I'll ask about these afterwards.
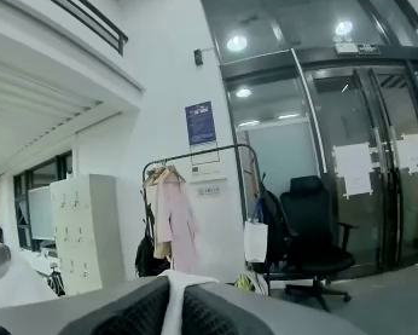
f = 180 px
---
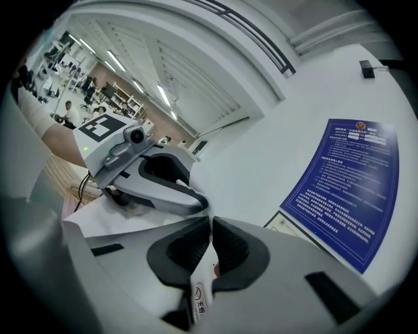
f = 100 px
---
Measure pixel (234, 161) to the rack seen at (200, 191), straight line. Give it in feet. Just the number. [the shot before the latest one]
1.6

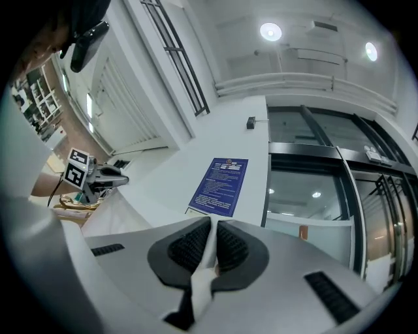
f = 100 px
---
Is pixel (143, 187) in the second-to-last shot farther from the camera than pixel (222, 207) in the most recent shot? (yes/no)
No

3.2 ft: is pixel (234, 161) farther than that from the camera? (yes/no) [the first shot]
Yes

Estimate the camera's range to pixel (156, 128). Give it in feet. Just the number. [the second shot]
17.9

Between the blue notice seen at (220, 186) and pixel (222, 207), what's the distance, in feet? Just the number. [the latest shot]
0.5

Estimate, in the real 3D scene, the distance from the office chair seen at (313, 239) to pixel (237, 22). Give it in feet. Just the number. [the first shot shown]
9.7

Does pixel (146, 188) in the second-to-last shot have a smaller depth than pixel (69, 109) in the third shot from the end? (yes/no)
Yes

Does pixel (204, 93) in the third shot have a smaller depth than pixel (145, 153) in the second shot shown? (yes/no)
No

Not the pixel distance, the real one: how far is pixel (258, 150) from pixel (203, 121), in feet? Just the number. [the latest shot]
4.6

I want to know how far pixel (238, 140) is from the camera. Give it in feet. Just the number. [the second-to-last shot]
3.0

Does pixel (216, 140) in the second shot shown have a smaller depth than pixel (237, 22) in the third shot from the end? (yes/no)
Yes

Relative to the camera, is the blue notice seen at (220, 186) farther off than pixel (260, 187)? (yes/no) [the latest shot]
Yes

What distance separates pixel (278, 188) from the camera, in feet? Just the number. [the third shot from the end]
6.8

